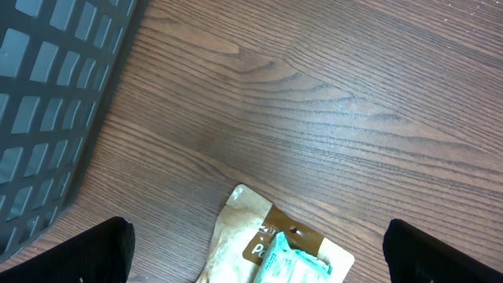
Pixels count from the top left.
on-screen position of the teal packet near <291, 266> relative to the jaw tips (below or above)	below
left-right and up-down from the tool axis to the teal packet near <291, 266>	right: 37 millimetres, down: 146 millimetres
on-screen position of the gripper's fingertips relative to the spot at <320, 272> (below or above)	above
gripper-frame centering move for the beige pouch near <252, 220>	left: 1 millimetre, down: 117 millimetres
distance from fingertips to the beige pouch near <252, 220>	175 millimetres
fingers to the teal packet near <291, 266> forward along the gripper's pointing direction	99 millimetres
